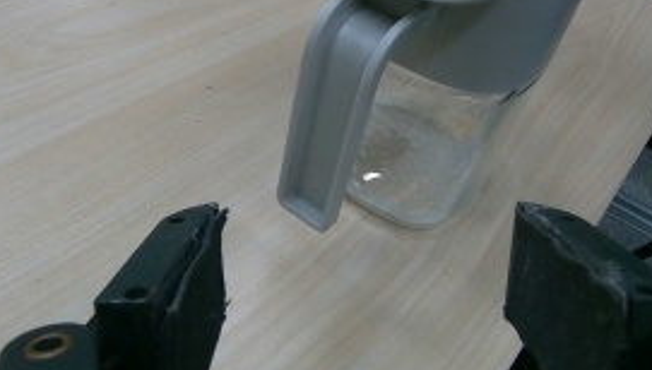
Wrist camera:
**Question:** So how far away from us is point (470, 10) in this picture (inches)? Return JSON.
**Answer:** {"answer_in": 5.6}

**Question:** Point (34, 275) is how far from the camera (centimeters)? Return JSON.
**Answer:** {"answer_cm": 17.0}

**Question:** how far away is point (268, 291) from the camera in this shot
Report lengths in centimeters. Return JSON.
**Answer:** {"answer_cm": 18.0}

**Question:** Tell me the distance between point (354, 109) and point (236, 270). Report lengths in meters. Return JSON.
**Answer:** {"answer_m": 0.075}

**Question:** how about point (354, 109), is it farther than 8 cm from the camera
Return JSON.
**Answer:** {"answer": true}

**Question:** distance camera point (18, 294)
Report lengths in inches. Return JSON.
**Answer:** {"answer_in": 6.5}

